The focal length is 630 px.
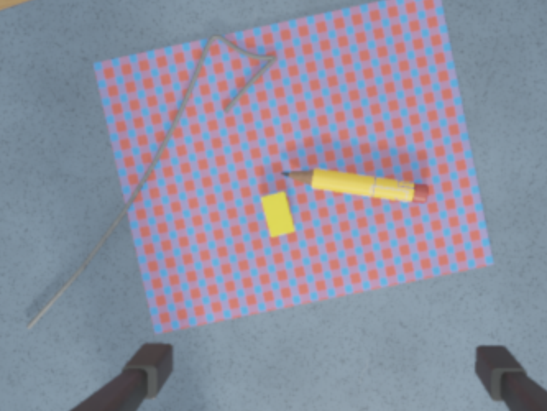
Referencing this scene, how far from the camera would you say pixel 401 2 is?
0.454 meters

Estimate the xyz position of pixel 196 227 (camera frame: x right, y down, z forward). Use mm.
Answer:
(-58, 16, 484)

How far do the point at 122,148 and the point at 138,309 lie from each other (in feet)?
0.407

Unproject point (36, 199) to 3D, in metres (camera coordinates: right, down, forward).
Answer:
(-0.179, -0.005, 0.495)

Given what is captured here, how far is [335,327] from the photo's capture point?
1.591ft

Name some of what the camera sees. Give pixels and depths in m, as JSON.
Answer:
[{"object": "marker", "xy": [362, 184], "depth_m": 0.455}, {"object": "block", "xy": [278, 214], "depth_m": 0.466}]

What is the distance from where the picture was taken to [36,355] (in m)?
0.508

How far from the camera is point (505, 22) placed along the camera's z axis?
0.451 meters

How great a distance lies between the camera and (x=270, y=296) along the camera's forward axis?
19.06 inches

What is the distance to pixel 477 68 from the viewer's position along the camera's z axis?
0.456 meters

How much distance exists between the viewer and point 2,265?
503mm

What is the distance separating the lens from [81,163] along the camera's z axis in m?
0.490
